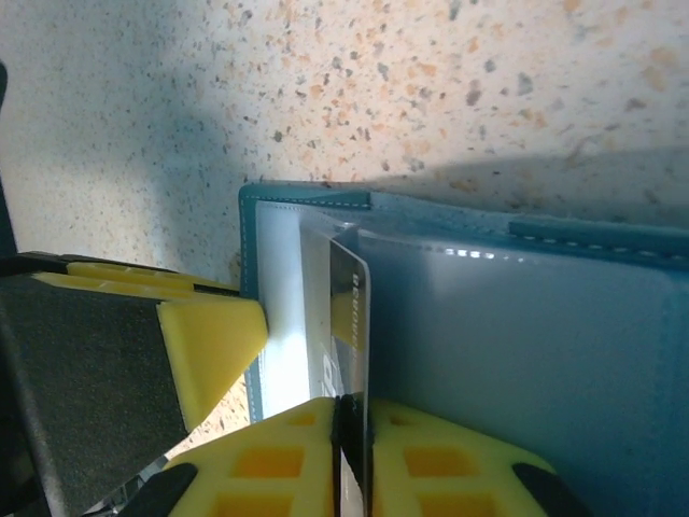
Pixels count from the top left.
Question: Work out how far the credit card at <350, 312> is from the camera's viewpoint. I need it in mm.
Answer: 83 millimetres

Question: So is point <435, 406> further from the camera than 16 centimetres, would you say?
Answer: no

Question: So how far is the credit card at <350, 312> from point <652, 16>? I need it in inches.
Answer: 2.6 inches

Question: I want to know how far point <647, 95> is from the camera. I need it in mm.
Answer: 62 millimetres

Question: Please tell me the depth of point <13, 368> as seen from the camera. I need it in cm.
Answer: 9.3 centimetres

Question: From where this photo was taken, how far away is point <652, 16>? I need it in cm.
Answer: 6.0 centimetres

